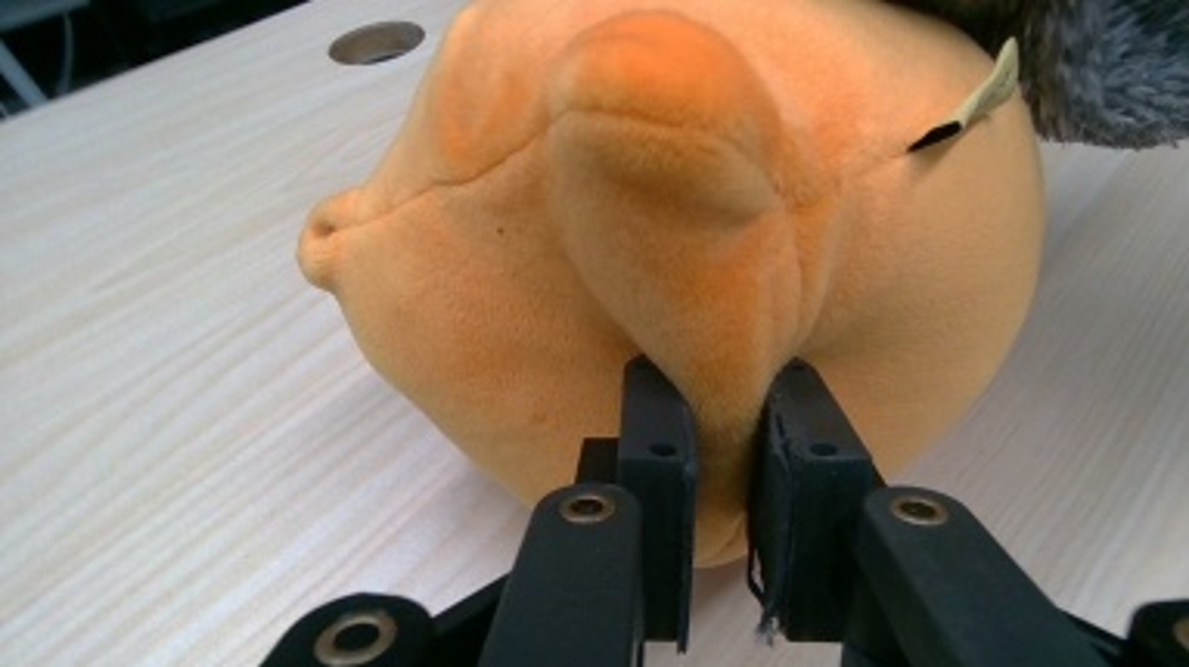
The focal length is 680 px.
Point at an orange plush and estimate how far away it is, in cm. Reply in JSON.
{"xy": [684, 234], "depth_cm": 8.9}
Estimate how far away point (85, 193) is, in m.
0.27
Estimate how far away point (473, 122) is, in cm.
11.6
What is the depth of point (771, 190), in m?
0.09
